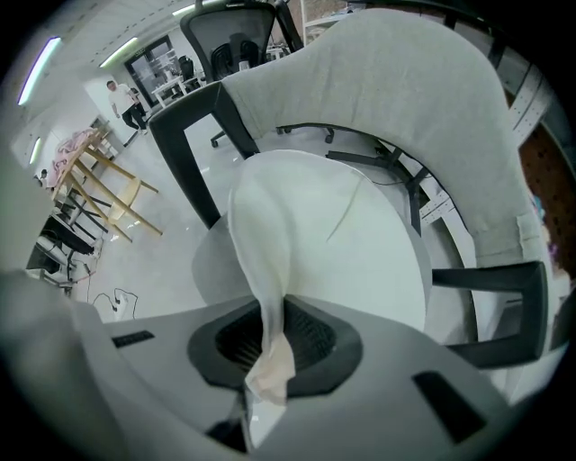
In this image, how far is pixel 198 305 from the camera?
2.068 ft

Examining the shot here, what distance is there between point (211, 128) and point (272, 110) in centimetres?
178.0

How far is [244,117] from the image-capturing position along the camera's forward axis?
178 mm

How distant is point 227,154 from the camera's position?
3.466ft

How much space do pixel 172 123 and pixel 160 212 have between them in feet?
3.802

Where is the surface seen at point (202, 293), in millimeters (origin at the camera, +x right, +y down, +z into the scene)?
(-137, 113, 211)

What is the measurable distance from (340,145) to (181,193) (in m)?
1.346

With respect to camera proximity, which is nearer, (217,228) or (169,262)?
(217,228)

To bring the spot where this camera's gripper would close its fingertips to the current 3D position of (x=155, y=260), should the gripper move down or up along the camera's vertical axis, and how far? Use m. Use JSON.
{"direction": "down", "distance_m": 0.157}

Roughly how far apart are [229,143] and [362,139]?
1.205 meters

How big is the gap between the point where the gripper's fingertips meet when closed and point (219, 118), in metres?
0.235

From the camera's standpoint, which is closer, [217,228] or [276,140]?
[217,228]

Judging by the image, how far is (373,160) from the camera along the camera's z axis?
28.45 inches

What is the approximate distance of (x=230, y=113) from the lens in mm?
161

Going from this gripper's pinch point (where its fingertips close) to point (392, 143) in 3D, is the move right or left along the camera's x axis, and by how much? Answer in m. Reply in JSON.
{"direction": "right", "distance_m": 0.225}

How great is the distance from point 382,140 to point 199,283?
443mm

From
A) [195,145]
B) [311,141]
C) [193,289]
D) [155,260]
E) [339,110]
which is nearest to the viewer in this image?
[339,110]

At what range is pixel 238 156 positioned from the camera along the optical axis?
102.4 cm

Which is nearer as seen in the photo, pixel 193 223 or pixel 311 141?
pixel 193 223

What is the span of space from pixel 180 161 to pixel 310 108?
0.760 feet

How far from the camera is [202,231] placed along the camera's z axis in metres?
0.790

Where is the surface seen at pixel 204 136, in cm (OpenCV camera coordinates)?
(-87.3, -109.6, 127.4)

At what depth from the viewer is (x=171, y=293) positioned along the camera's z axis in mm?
660

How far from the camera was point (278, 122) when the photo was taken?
0.207 meters

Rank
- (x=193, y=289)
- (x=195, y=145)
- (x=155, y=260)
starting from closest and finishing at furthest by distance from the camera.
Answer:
(x=193, y=289) < (x=155, y=260) < (x=195, y=145)

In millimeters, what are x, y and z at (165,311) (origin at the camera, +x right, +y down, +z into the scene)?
(-715, 501, 621)

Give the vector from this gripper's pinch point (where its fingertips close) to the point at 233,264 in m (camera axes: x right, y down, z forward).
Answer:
(-0.074, 0.005, 0.120)
